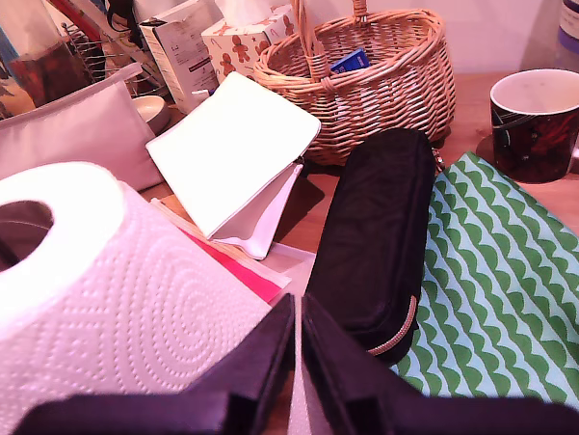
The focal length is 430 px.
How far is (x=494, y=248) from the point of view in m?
0.324

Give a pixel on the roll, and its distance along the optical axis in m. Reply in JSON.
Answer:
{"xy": [102, 289], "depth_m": 0.138}

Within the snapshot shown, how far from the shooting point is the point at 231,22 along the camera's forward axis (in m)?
0.615

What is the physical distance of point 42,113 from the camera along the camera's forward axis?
51.8 cm

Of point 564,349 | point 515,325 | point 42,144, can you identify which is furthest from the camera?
point 42,144

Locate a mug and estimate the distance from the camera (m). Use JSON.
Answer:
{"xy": [539, 122], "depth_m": 0.366}

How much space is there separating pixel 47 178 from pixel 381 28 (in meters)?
0.460

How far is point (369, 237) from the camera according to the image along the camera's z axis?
33.0cm

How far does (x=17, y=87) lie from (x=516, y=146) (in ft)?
2.589

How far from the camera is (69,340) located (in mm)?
131

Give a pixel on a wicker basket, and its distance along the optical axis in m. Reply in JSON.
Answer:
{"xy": [361, 78], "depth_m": 0.409}

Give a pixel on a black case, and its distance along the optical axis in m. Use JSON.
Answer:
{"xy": [381, 231], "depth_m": 0.329}

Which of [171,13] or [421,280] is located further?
[171,13]

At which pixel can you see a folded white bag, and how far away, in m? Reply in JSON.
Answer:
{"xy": [232, 149], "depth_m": 0.445}

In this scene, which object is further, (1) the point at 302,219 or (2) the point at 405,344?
(1) the point at 302,219

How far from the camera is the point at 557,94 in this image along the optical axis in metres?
0.398

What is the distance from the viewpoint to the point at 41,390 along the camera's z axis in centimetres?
13.0

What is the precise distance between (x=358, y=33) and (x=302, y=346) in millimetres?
509

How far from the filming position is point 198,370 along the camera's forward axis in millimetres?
172

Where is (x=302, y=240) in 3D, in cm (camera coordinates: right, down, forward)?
(1.3, 2.3, 43.4)

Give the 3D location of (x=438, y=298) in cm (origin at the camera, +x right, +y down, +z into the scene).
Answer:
(11.2, 6.1, 32.8)

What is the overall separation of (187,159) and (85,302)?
1.184 feet
